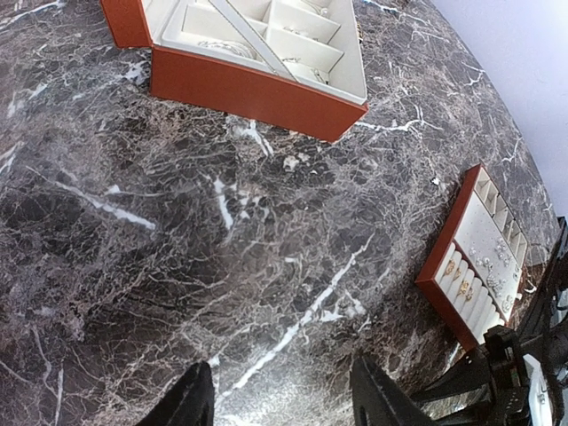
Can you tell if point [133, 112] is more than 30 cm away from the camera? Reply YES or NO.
NO
